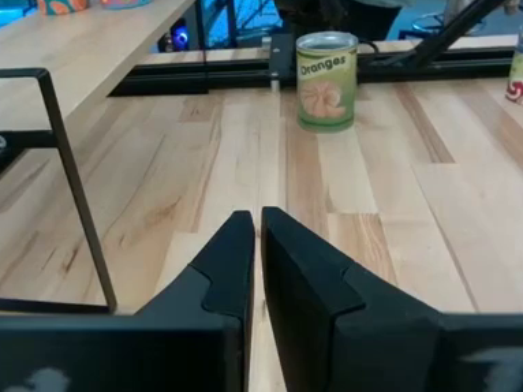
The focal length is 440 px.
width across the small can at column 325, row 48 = 6.3 centimeters
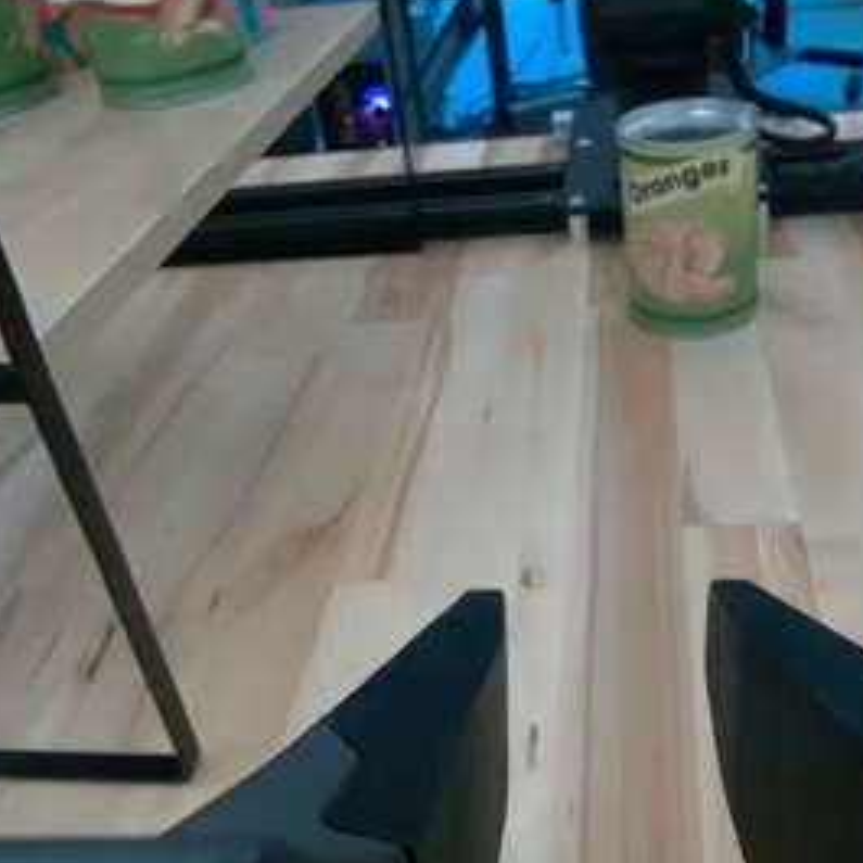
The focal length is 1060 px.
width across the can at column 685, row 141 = 6.3 centimeters
